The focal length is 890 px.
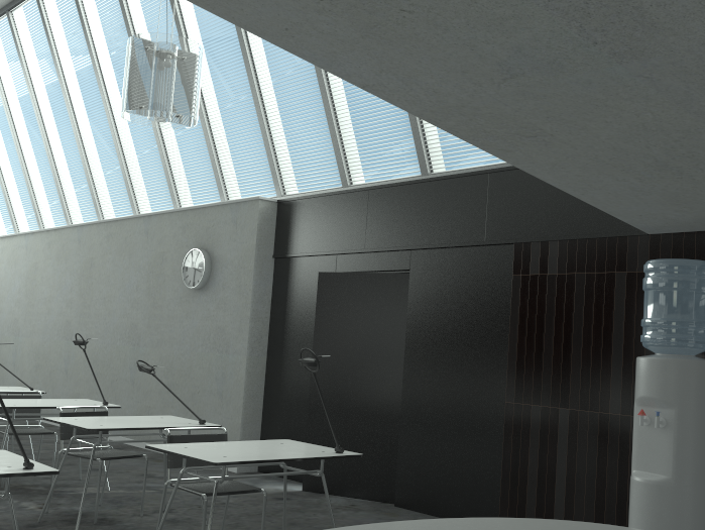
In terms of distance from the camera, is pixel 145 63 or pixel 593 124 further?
pixel 145 63

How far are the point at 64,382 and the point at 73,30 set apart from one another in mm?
4262

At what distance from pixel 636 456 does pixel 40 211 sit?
406 inches

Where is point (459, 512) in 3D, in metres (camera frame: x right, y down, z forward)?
(0.76, 1.77, 6.33)

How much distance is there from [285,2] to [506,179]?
330cm

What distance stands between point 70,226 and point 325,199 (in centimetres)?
510

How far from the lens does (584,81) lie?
343cm

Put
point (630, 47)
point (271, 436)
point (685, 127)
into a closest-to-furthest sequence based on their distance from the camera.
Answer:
point (630, 47), point (685, 127), point (271, 436)

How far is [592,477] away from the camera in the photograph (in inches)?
215

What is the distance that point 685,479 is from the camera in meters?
4.55

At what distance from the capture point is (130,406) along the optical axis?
992cm

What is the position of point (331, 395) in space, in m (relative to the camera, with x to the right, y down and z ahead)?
(-0.17, 1.06, 7.31)

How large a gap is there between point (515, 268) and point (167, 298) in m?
4.59

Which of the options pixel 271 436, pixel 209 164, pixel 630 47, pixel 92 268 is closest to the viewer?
pixel 630 47

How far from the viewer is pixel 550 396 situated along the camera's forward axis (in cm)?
577

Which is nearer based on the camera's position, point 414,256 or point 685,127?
point 685,127

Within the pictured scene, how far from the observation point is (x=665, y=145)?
12.8 ft

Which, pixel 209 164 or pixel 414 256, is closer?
pixel 414 256

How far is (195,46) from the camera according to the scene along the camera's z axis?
431cm

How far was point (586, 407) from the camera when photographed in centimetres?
555

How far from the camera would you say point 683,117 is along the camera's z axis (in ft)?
11.7

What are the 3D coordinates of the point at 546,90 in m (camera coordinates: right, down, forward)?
(0.78, -0.71, 3.58)

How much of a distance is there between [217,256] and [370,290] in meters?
2.20
